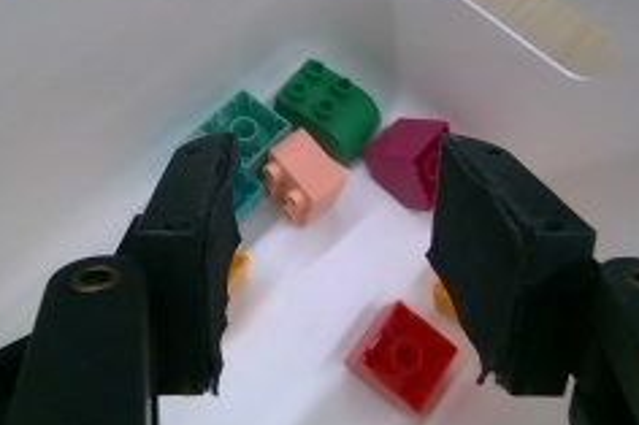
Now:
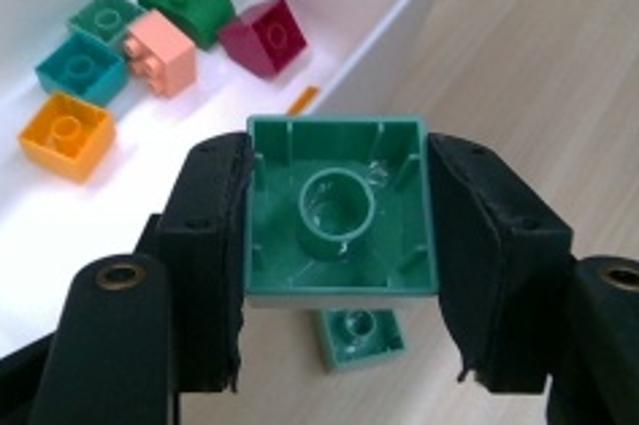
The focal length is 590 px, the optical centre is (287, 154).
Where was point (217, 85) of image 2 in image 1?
[359, 212]
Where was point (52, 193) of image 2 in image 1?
hidden
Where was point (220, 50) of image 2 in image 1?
[363, 167]
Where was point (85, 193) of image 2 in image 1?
hidden
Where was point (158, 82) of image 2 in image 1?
[298, 214]
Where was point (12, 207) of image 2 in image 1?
hidden
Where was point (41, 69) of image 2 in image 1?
hidden
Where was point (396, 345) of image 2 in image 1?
out of view
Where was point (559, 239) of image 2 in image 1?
on the gripper
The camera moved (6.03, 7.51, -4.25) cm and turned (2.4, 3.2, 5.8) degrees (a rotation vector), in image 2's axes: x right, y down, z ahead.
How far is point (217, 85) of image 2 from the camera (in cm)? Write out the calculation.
In image 1: (359, 212)
Lens distortion: small
Without the rotation = (359, 212) rotated by (-2.4, -3.2, -5.8) degrees = (333, 231)
Shift in y = 231 - 85 = 146 px
Pixels from centre = 231 - 154 = 77 px
Depth = (focal length * move down - pixels from centre * move ahead) / shift = (590 * 7.51 - 77 * (-4.25)) / 146 = (4430.9 - (-327.25)) / 146 = 4758.15 / 146 = 32.6 cm
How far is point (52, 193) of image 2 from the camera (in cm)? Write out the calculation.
In image 1: hidden, so can't triangulate
Depth ≈ 28.5 cm
